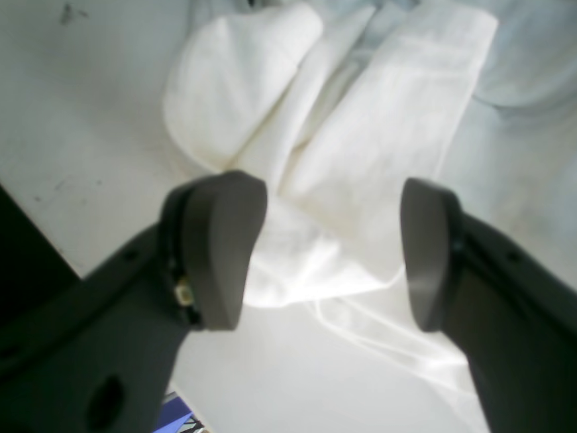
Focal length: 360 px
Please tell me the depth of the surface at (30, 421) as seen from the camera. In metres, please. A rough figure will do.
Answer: Estimated at 0.05 meters.
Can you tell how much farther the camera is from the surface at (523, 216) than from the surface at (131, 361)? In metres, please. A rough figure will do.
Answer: Approximately 0.09 meters.
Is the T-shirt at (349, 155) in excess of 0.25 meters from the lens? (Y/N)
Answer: N
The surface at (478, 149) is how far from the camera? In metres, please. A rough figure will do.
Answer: The surface at (478, 149) sits about 0.19 meters away.
